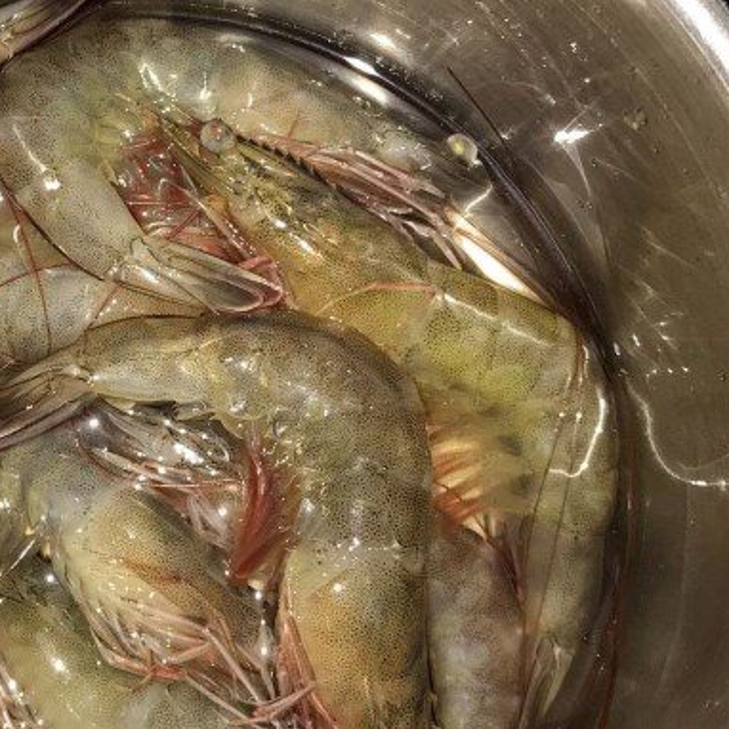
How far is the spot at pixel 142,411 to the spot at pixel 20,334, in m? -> Roughly 0.022 metres.
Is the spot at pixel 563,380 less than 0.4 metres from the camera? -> Yes.
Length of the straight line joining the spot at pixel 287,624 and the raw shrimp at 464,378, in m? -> Roughly 0.046 metres.
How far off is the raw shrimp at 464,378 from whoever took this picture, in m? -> Roughly 0.310 metres.
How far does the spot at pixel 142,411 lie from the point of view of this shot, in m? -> Roughly 0.304 metres.
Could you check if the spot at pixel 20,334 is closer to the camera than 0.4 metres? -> Yes.
